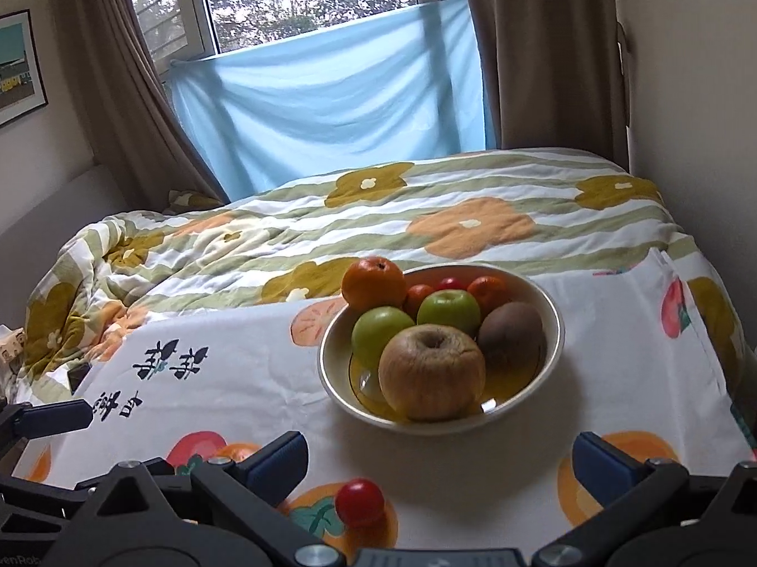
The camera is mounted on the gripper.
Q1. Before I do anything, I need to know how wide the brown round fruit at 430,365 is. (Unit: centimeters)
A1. 7.1 cm wide.

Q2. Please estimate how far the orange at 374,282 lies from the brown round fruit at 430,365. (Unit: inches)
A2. Somewhere around 4.8 in.

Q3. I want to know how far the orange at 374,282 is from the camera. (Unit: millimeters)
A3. Roughly 350 mm.

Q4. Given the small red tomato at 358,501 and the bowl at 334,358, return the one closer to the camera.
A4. The small red tomato is closer to the camera.

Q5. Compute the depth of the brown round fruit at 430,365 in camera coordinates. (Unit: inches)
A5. I'd say 10.2 in.

